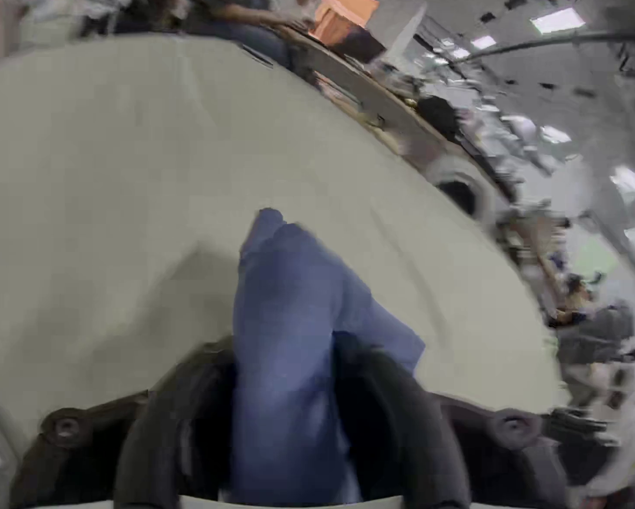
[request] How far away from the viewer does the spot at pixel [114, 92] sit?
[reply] Roughly 0.200 m.
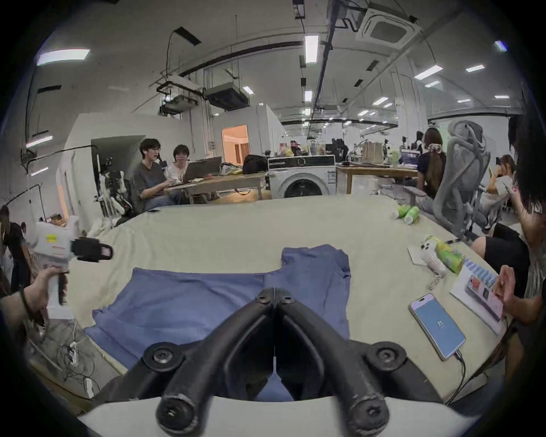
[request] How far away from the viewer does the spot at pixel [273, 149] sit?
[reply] Roughly 6.307 m.
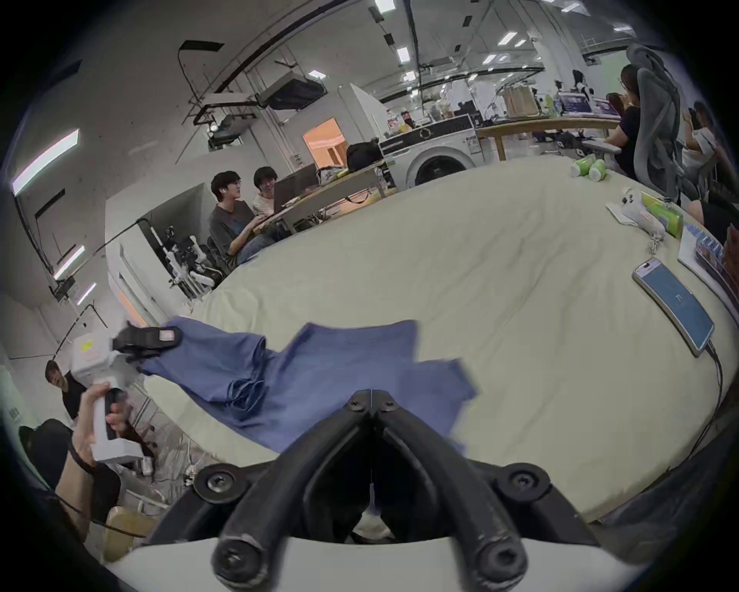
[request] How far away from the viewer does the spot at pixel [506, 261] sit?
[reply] Roughly 0.278 m.
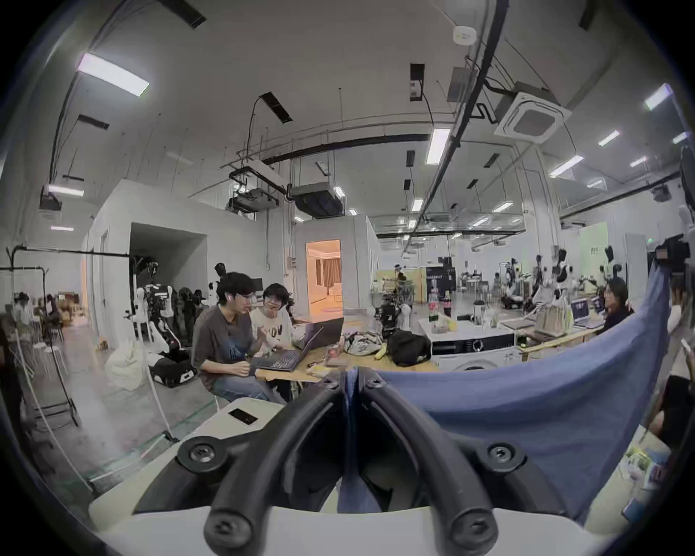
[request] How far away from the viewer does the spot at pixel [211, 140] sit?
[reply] Roughly 4.131 m.
